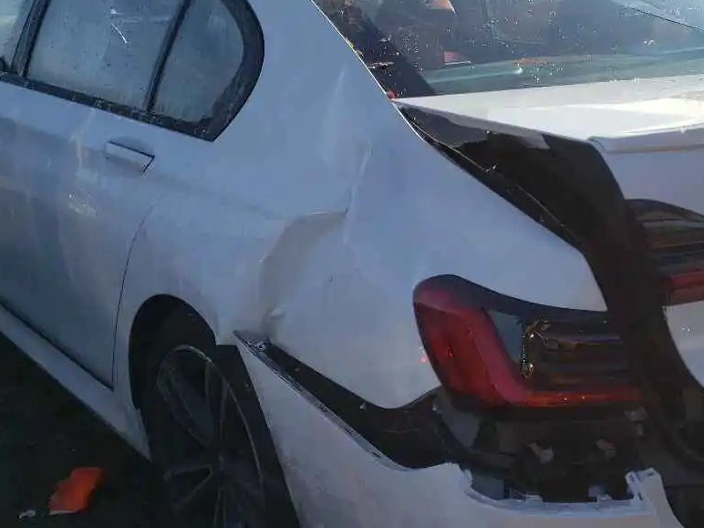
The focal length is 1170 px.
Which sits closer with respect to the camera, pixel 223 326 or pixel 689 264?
pixel 689 264

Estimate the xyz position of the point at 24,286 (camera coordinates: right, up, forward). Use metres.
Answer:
(-1.04, -0.07, 3.87)

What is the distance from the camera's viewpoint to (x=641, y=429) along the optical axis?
6.24 ft

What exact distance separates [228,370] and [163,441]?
551 mm

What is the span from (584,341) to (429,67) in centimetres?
90

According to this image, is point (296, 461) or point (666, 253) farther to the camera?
point (296, 461)

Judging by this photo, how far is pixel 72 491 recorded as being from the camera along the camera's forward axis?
3540 mm

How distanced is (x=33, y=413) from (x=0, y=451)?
0.93ft

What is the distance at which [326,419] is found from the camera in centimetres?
223

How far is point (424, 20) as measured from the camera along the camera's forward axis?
2.71 meters

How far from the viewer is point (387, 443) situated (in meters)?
2.06

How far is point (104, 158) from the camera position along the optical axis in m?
3.15

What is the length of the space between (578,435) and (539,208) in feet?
1.27

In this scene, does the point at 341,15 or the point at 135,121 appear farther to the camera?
the point at 135,121

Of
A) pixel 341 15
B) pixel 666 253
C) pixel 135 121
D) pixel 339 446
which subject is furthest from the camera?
pixel 135 121

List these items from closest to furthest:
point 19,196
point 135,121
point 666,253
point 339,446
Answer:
point 666,253 → point 339,446 → point 135,121 → point 19,196

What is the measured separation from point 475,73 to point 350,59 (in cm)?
31

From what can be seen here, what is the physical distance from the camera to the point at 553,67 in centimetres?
268

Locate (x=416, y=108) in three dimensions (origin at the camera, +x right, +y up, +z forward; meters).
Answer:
(0.12, 0.30, 2.26)

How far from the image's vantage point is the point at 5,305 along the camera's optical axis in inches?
162

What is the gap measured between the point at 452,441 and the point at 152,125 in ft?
4.64

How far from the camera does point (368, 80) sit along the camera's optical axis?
7.89ft

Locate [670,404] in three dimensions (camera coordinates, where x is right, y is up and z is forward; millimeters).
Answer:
(533, -235, 1921)
